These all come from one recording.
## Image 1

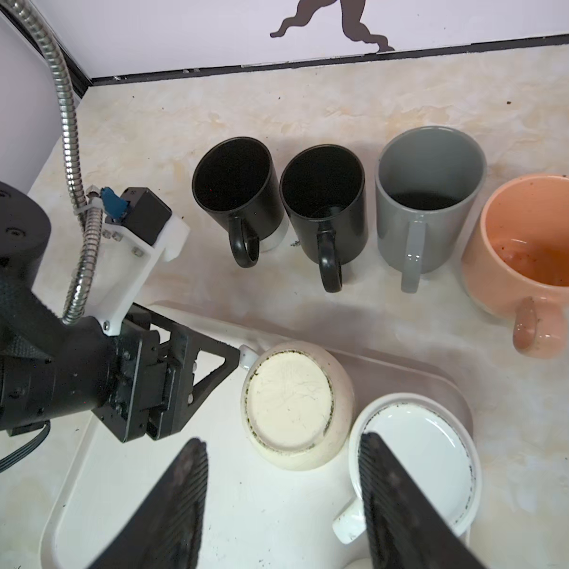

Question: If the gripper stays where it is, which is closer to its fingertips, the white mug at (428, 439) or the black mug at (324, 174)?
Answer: white mug

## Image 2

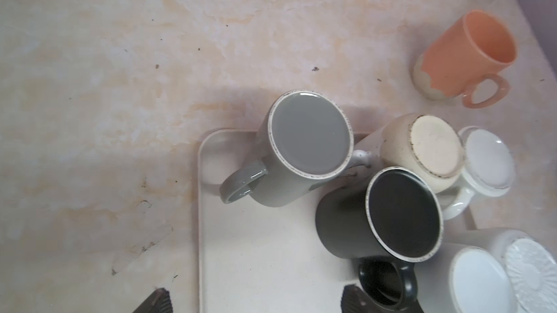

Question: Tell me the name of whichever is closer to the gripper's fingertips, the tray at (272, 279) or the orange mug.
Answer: tray

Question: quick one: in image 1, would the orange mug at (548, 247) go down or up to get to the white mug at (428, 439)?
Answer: down

